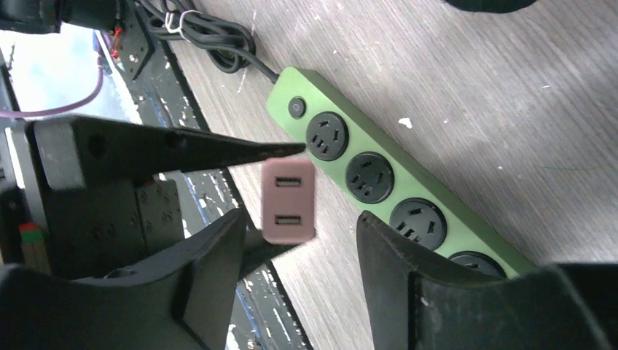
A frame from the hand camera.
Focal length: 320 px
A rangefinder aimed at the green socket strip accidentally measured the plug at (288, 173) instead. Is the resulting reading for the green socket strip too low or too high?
too low
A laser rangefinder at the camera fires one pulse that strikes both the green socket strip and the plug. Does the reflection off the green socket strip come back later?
yes
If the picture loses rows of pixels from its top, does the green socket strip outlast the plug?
no
